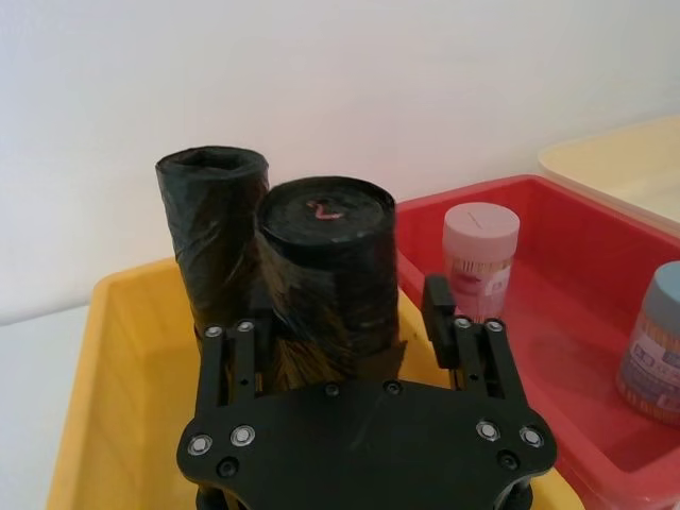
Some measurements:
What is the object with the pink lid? It is a small plastic container with a printed label, apparently holding toothpicks.
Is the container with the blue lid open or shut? It is shut, with its lid on.
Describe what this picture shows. A black gripper is reaching toward two rolls of black plastic over a yellow bin, with small lidded containers in a red bin to the right.
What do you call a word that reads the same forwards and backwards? A palindrome
Is the spot at pixel (256,60) or is the bag at pixel (329,255) the farther one from the camera? Answer in JSON. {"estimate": "spot at pixel (256,60)"}
